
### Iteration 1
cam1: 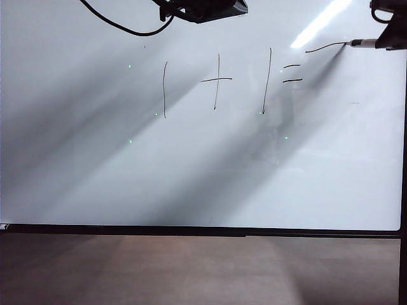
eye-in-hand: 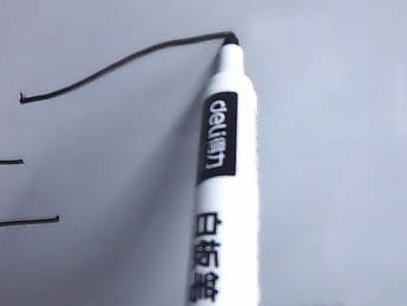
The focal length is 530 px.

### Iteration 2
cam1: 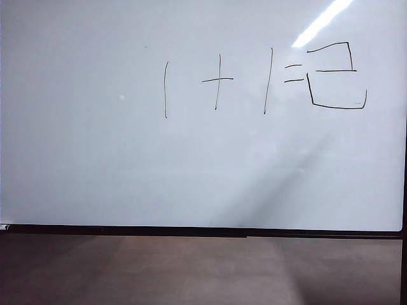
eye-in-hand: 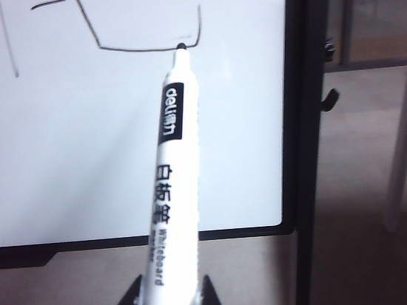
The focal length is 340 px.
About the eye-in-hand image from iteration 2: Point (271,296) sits 119 centimetres from the camera.
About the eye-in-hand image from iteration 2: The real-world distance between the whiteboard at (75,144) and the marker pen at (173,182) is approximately 32 centimetres.
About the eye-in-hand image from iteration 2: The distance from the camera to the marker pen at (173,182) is 11 centimetres.
